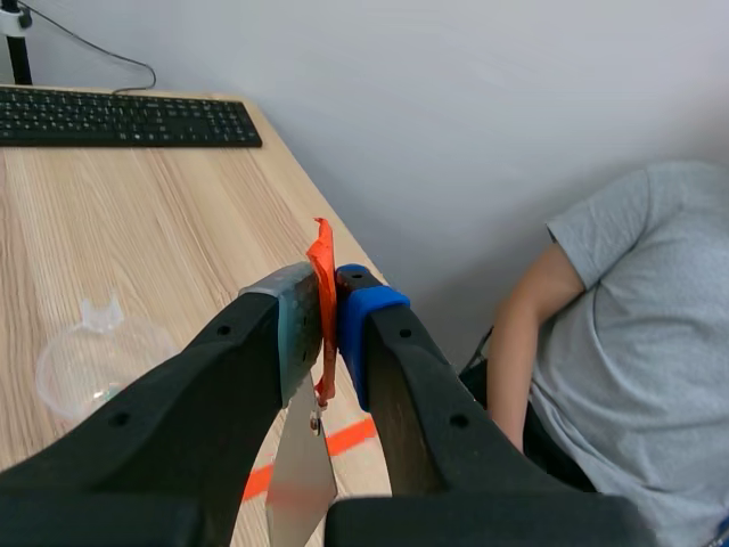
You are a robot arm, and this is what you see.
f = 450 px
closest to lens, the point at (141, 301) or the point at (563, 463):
The point at (141, 301).
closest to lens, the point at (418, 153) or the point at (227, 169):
The point at (227, 169).
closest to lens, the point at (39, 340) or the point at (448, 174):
The point at (39, 340).
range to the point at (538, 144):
808 mm.
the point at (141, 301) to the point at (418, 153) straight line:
568 mm.
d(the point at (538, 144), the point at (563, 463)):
543 mm.
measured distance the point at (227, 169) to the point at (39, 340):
354 mm.
